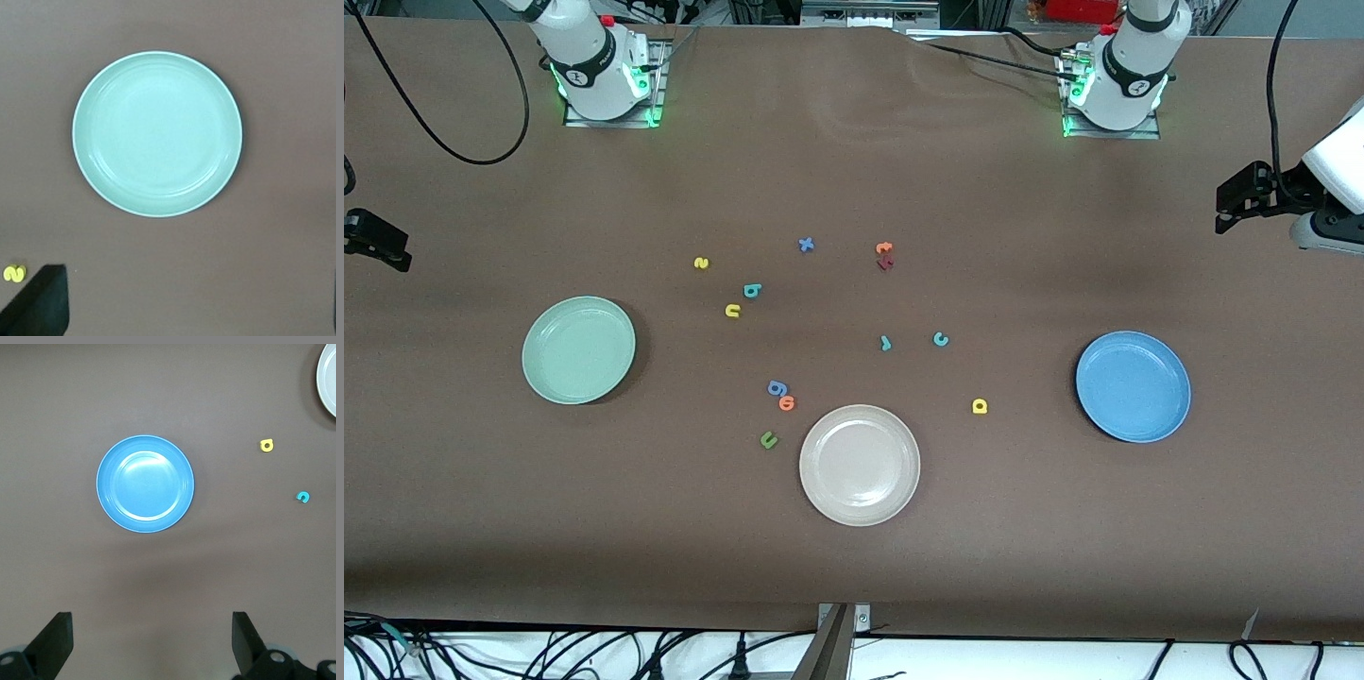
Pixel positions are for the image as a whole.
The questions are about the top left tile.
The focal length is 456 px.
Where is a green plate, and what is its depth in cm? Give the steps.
Pixel: (159, 132)
Edges: (72, 134), (242, 134)
Apparent size = 242 - 72 = 170 px
True size ≈ 20.0 cm
Depth = focal length × true size / apparent size = 456 × 20.0 / 170 = 53.6 cm
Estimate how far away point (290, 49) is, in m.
0.551
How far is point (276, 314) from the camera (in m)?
0.595
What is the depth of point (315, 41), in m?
0.551
